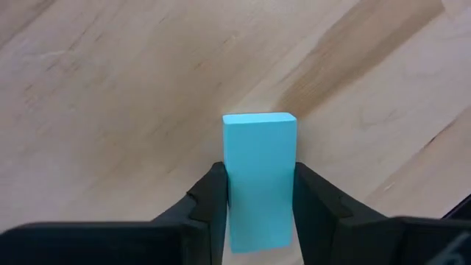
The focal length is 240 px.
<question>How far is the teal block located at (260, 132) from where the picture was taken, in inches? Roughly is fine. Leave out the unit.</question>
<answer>4</answer>
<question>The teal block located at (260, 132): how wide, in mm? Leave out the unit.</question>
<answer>26</answer>
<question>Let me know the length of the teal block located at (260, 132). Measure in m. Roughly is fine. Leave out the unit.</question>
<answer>0.06</answer>
